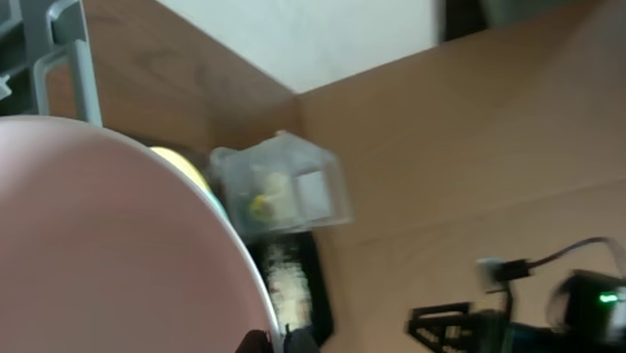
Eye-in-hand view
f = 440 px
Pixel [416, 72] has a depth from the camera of 42.1 in.
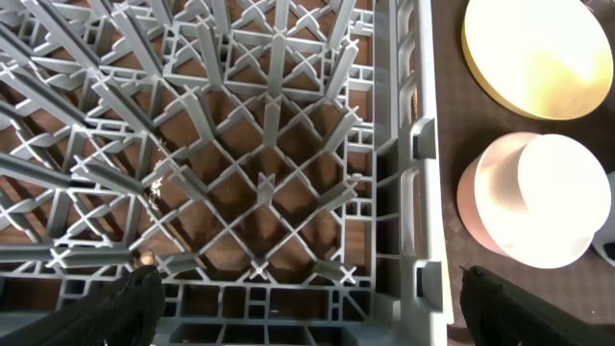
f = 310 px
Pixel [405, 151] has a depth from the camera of 9.4 in.
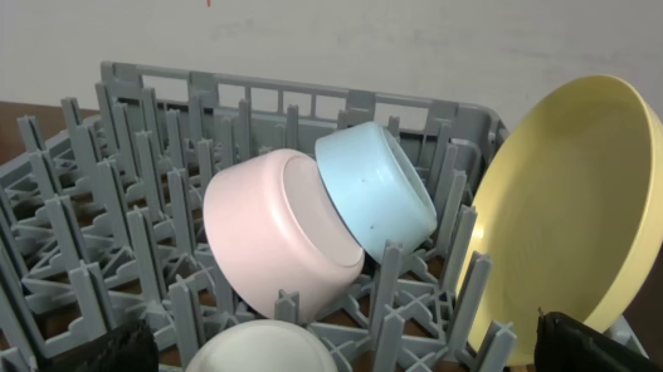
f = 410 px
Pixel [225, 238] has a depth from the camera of 9.2 in.
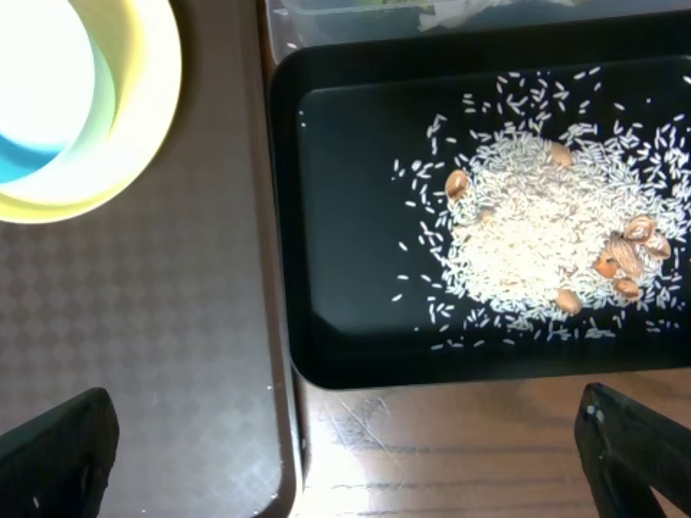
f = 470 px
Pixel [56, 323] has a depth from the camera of 11.7 in.
